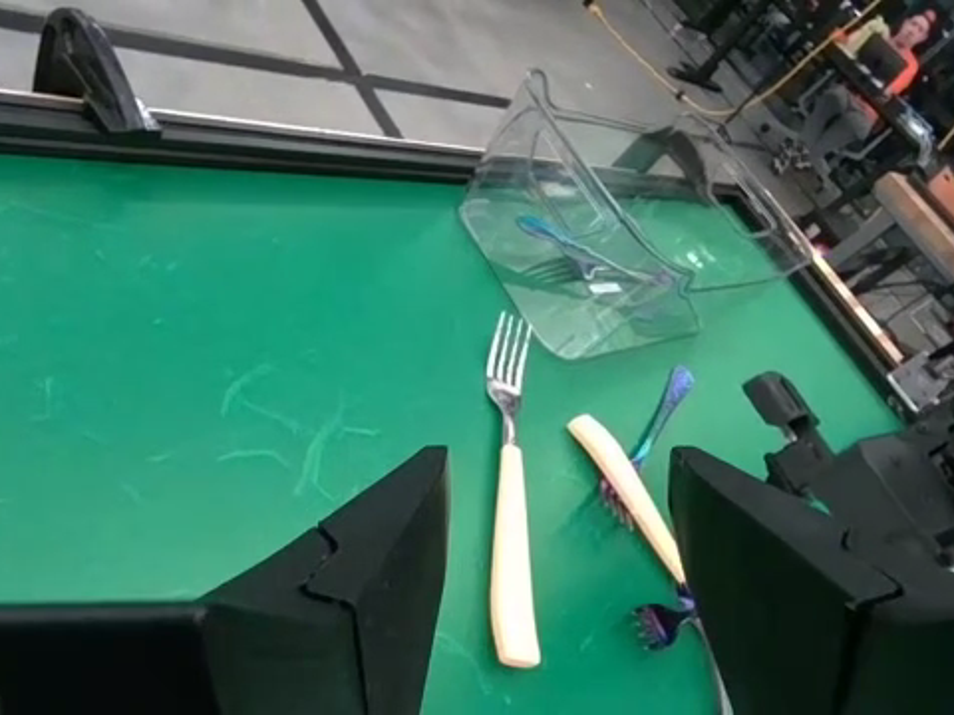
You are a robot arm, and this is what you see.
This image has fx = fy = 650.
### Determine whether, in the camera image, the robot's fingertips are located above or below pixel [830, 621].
Above

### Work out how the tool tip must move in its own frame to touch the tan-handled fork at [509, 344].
0.2 inches to the left; 2.7 inches down; 11.1 inches forward

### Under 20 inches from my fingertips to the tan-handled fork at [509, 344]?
Yes

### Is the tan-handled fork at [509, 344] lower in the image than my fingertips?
No

